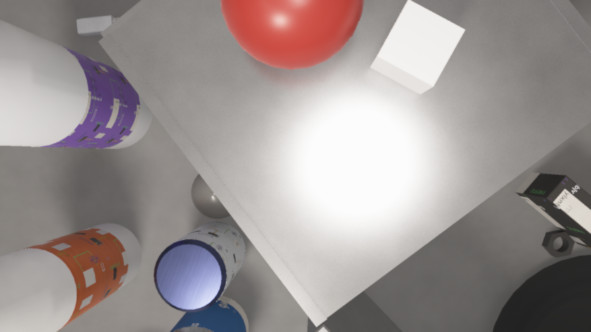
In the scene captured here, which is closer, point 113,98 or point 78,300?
point 78,300

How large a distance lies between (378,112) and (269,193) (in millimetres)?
81

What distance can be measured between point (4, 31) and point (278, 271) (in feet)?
0.77

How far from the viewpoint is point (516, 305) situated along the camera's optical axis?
52.1 centimetres

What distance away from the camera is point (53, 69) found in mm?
344

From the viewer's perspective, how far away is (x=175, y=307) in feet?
1.41

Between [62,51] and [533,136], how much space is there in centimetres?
34.2

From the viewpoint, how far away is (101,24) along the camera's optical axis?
21.06 inches

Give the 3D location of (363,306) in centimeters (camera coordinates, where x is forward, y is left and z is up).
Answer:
(45.6, -6.4, -13.3)

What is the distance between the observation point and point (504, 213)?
533 millimetres

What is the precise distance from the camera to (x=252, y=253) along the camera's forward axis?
547 mm

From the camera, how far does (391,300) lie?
21.31 inches

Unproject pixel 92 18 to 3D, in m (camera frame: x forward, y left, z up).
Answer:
(0.535, 0.225, 0.164)

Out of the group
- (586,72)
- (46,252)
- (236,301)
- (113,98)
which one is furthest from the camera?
(236,301)

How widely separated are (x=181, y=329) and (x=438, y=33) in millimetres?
343

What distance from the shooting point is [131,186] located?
0.55 metres

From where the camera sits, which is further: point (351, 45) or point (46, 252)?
point (46, 252)
